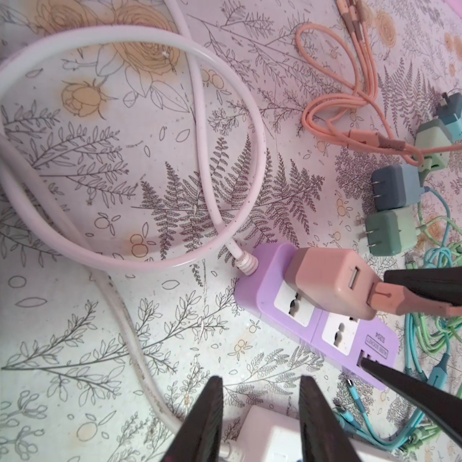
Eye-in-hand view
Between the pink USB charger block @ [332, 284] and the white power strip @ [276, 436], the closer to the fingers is the pink USB charger block.
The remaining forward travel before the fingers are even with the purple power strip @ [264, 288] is 2.9 inches.
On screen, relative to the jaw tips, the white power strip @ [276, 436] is lower.
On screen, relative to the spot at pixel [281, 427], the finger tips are higher.
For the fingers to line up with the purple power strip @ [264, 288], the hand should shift 0.1 inches right.
